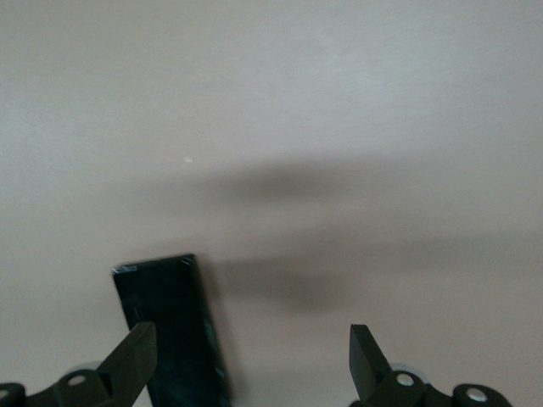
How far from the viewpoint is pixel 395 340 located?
264 millimetres

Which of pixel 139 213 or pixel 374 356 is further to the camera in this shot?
pixel 139 213

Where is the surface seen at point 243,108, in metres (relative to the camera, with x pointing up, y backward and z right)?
(0.071, -0.236, -0.022)

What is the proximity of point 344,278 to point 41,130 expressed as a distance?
10.40 inches

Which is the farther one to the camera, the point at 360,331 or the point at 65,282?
the point at 65,282

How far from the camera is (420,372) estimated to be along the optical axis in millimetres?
265

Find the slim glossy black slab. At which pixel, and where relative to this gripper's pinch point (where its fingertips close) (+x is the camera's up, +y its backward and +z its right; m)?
(175,327), offset (-0.038, -0.107, -0.072)

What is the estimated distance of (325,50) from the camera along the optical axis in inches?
8.75

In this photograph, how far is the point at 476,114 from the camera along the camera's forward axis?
0.222 m

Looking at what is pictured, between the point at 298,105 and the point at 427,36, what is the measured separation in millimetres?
94

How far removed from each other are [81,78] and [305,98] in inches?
6.59

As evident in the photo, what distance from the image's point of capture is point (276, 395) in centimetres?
28.8

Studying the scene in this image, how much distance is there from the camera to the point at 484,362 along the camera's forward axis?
0.856 feet

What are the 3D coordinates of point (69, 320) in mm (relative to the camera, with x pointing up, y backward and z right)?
(-102, -293, -183)

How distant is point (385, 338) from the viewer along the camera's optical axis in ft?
0.868

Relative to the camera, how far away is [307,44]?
222mm

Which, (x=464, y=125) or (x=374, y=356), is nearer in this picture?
(x=374, y=356)

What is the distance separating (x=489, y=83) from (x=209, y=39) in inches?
7.55
